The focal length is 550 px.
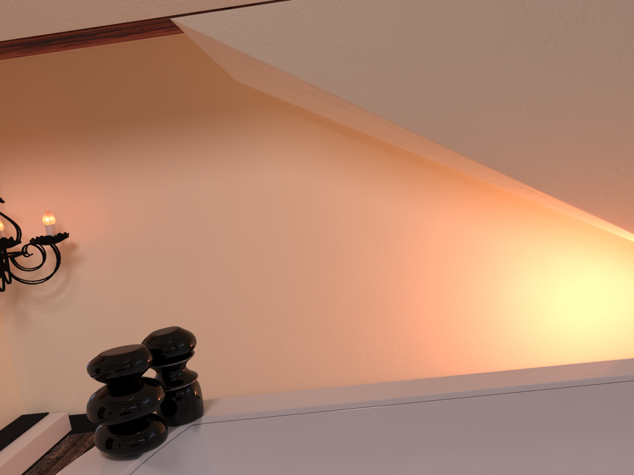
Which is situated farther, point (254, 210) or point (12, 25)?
point (254, 210)

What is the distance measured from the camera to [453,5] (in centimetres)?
129

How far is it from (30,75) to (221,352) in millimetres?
1647

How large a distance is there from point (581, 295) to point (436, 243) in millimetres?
748

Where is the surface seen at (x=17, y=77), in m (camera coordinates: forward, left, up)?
(2.66, 1.45, 0.88)

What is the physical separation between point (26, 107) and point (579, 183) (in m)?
2.49

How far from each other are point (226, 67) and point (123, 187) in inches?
46.0

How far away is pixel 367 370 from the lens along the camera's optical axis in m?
2.80

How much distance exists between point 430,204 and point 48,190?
1.88 m

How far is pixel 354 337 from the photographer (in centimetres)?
277

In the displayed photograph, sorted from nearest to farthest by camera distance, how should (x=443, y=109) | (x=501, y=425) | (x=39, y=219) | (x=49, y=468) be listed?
(x=501, y=425) < (x=443, y=109) < (x=49, y=468) < (x=39, y=219)

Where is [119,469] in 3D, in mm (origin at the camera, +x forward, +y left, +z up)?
(1029, 370, -394)

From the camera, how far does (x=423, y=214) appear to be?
2.64 metres

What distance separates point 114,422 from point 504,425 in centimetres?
81

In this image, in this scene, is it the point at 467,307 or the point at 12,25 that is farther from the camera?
the point at 467,307

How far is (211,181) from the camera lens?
2.67 metres

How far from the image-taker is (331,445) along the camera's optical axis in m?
1.22

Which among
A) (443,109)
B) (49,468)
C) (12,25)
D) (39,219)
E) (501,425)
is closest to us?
(501,425)

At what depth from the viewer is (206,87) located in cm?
262

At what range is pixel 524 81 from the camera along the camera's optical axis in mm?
1431

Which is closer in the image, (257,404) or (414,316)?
(257,404)

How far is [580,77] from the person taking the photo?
4.69ft

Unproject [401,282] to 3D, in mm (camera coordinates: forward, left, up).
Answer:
(2702, -416, -116)
